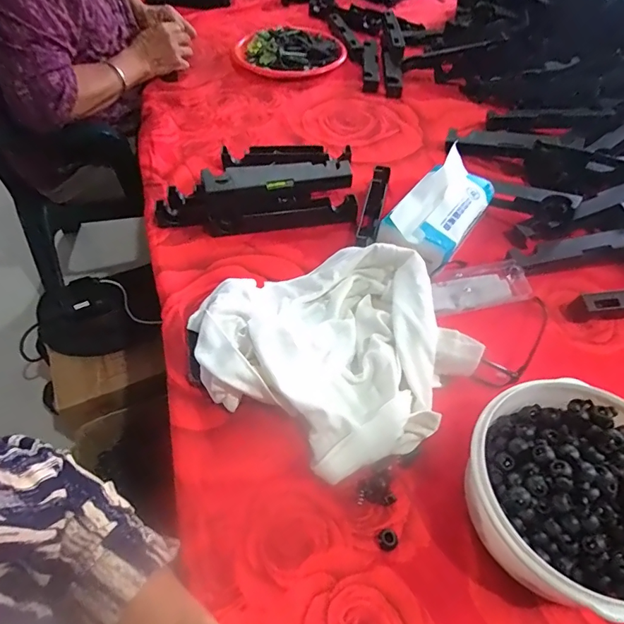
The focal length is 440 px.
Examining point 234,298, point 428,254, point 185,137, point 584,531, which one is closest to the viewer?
point 584,531

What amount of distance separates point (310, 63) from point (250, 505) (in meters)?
0.801

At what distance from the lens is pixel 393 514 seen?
37.3 centimetres

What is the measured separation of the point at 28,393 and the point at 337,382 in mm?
882

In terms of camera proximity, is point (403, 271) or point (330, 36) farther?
point (330, 36)

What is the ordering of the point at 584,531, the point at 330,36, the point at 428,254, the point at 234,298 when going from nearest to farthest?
the point at 584,531
the point at 234,298
the point at 428,254
the point at 330,36

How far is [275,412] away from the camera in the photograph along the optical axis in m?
0.425

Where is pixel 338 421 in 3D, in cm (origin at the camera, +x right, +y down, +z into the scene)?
(2.3, 9.6, 39.0)

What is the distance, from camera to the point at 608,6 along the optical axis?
0.740m

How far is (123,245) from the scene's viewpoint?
3.740 feet

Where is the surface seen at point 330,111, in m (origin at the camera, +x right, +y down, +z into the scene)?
(0.033, -0.354, 0.780)

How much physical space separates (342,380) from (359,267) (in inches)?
5.79

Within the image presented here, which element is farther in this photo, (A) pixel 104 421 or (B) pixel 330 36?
(B) pixel 330 36

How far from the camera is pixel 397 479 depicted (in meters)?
0.389

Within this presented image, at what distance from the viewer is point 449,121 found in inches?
30.23

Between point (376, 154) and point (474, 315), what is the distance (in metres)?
0.341

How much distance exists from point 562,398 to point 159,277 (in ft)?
1.426

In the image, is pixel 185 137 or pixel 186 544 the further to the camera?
pixel 185 137

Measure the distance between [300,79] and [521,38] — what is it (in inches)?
16.12

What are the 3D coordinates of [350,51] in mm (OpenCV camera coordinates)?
(76, -516, 876)

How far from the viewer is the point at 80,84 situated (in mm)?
694

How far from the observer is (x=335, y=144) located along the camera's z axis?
28.83 inches

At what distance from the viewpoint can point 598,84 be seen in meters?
0.746
